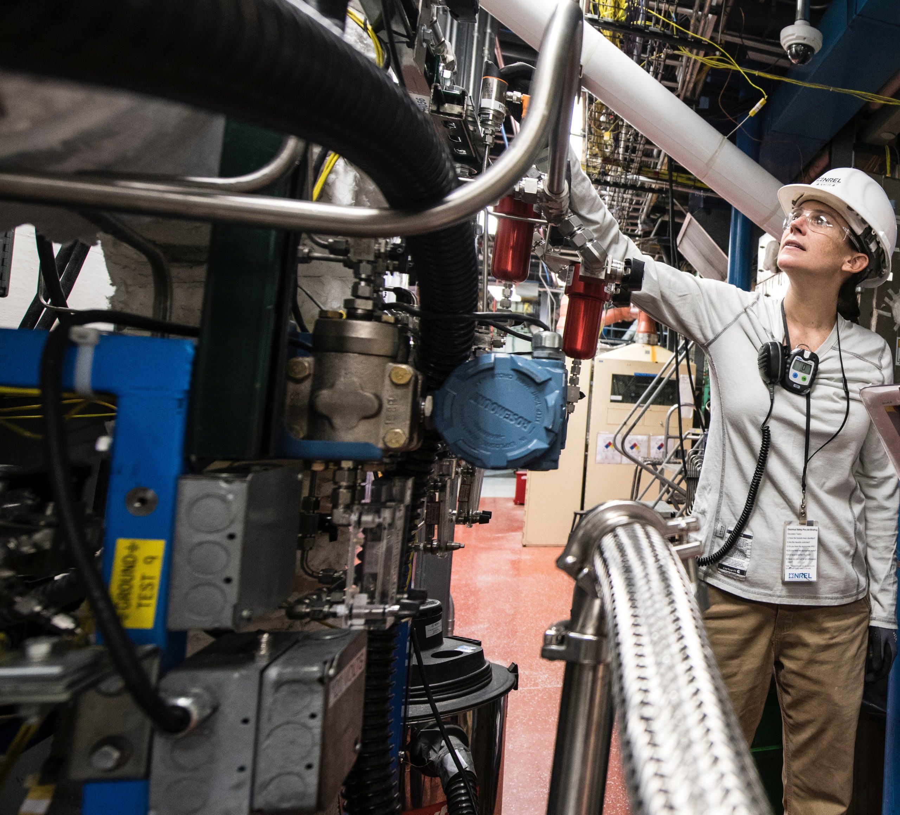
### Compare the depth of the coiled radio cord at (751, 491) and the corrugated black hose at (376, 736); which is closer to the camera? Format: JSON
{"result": "corrugated black hose"}

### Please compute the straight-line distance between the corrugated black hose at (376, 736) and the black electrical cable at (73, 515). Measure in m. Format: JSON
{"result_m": 0.466}

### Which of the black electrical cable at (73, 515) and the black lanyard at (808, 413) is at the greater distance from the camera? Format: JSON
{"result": "black lanyard"}

